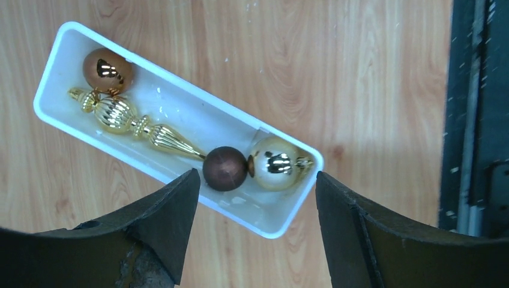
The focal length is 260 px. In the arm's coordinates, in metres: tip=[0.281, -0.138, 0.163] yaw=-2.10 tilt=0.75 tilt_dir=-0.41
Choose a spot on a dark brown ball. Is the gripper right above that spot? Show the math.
Dark brown ball: at (225, 164)
Where the gripper would land: (269, 148)
Gap right in the image ~ -0.043 m
Gap up in the image ~ -0.017 m
Image right, in the arm's axes = (cos(yaw), sin(yaw)) = (cos(-2.10), sin(-2.10)) = (-0.505, -0.863)
Image up, in the arm's axes = (-sin(yaw), cos(yaw)) = (0.863, -0.505)
Move = gap right * image right + gap up * image up = -0.043 * (-0.505, -0.863) + (-0.017) * (0.863, -0.505) = (0.007, 0.046) m
New position = tip + move = (0.281, -0.138) + (0.007, 0.046) = (0.288, -0.092) m
Distance to move = sqrt(0.007**2 + 0.046**2) = 0.047 m
Lined up (within 0.02 m)? 0.047 >= 0.02, so no
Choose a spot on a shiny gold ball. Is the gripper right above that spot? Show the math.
Shiny gold ball: at (108, 71)
Where the gripper would land: (269, 148)
Gap right in the image ~ -0.161 m
Gap up in the image ~ 0.074 m
Image right, in the arm's axes = (cos(yaw), sin(yaw)) = (cos(-2.10), sin(-2.10)) = (-0.505, -0.863)
Image up, in the arm's axes = (-sin(yaw), cos(yaw)) = (0.863, -0.505)
Move = gap right * image right + gap up * image up = -0.161 * (-0.505, -0.863) + 0.074 * (0.863, -0.505) = (0.145, 0.102) m
New position = tip + move = (0.281, -0.138) + (0.145, 0.102) = (0.426, -0.036) m
Distance to move = sqrt(0.145**2 + 0.102**2) = 0.177 m
Lined up (within 0.02 m)? 0.177 >= 0.02, so no
